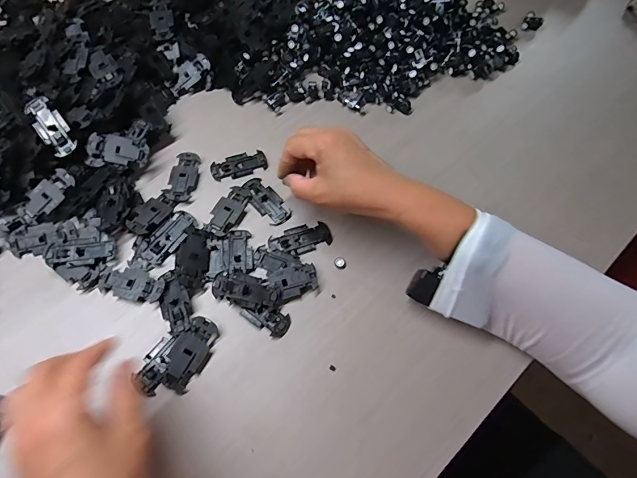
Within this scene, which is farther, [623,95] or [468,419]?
[623,95]

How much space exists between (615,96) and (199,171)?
69.3cm

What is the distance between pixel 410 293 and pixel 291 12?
41.7 cm

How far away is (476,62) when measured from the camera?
0.533m

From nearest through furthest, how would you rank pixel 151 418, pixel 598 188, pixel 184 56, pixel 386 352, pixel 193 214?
pixel 151 418 < pixel 386 352 < pixel 193 214 < pixel 184 56 < pixel 598 188

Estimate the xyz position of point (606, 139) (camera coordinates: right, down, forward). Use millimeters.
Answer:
(531, -183, 747)

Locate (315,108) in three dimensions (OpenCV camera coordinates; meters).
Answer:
(-0.005, -0.169, 0.507)

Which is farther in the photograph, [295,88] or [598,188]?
[598,188]

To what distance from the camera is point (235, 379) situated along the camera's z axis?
344mm

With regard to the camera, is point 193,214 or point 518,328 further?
point 193,214

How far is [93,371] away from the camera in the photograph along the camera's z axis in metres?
0.263

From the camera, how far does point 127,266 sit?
15.12 inches

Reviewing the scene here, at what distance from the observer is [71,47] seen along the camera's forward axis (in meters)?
0.429

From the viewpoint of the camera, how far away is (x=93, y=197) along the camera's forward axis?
1.329 ft

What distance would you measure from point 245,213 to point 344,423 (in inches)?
9.04

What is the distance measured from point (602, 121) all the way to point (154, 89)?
2.490 feet

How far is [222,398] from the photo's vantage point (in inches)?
13.26

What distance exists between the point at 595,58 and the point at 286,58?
0.513 m

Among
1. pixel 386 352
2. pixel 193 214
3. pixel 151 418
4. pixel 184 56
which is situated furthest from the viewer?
pixel 184 56

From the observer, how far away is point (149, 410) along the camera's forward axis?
32.6 centimetres

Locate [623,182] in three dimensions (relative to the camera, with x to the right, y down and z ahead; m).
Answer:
(0.605, -0.112, 0.804)

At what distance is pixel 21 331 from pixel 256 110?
355mm

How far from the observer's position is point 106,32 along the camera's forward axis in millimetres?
475
